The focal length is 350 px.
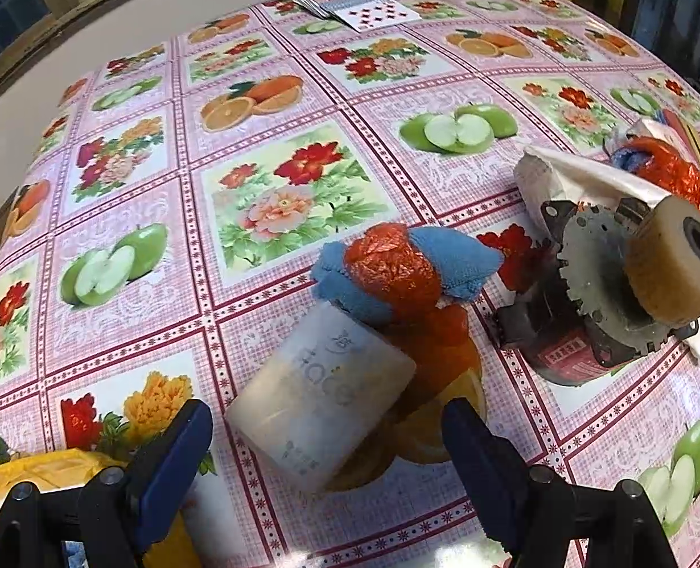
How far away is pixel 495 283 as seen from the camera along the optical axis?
157mm

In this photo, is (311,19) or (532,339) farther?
(311,19)

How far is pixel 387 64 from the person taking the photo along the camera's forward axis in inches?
10.18

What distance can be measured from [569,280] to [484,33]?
0.34 meters

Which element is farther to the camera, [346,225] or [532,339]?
[346,225]

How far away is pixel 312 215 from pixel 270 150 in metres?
0.07

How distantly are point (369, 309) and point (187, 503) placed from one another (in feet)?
0.39

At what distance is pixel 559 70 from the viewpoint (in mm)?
252

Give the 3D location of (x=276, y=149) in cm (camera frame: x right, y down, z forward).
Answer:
(-4.7, -9.0, 21.6)

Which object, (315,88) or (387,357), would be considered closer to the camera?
(387,357)

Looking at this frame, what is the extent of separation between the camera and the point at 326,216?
0.18 meters

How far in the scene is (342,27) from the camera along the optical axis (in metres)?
0.32

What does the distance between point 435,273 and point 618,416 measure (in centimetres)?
11.4

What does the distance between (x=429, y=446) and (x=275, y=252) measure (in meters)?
0.12

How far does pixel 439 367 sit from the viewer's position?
0.14 meters

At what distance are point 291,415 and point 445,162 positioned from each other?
0.16 m

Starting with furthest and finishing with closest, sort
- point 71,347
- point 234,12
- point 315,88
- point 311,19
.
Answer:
point 234,12, point 311,19, point 315,88, point 71,347

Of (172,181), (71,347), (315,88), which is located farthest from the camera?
(315,88)

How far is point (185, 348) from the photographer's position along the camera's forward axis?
0.512 ft

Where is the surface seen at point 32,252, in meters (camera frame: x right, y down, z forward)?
(-0.247, -0.031, 0.191)

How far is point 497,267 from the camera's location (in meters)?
0.14

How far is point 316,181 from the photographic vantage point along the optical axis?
197mm

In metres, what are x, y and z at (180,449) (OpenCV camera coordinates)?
(-0.047, 0.046, 0.082)
